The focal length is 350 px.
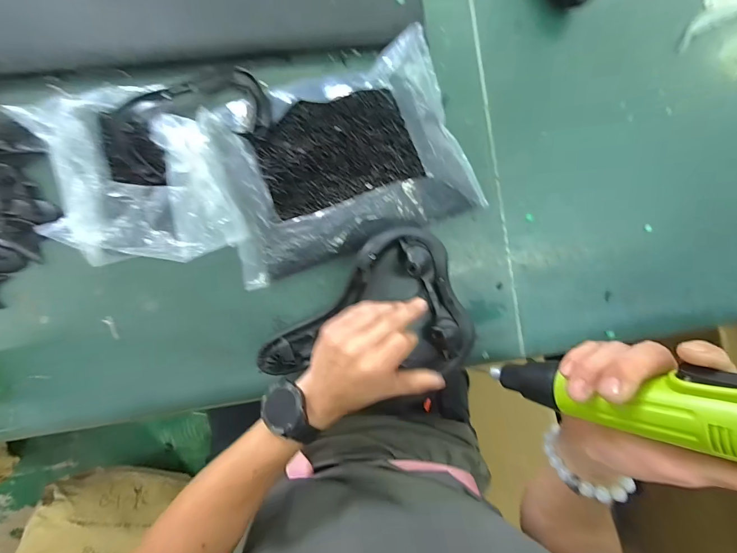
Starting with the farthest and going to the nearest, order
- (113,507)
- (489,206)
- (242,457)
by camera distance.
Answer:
(113,507) > (489,206) > (242,457)

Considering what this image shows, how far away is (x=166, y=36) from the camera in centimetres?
44.4

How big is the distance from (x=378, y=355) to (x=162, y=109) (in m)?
0.399

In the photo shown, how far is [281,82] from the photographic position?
0.444 m

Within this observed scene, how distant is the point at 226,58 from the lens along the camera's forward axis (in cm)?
45.4

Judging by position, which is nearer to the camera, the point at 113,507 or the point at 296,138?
the point at 296,138

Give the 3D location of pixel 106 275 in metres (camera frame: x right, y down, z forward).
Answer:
(-0.327, -0.002, 0.437)

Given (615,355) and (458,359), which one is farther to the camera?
(458,359)

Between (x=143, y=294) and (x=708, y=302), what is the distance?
2.498ft

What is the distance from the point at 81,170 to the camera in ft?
1.352

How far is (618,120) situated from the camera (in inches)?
19.40

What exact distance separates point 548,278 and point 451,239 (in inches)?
5.56

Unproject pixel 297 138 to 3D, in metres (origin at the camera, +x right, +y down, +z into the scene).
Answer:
(-0.089, -0.174, 0.440)

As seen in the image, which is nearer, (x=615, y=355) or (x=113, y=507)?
(x=615, y=355)

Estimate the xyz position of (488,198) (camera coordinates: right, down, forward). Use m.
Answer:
(0.155, -0.101, 0.454)

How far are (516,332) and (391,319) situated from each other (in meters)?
0.210

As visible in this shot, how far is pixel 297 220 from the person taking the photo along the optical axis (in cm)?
42.3

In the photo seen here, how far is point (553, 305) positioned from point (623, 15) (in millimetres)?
411

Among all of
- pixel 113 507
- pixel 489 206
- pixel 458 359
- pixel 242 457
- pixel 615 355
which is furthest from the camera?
pixel 113 507

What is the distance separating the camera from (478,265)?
0.456m

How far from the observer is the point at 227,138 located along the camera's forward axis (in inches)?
16.95

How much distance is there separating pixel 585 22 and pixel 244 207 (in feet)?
1.797

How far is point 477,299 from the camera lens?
18.07 inches
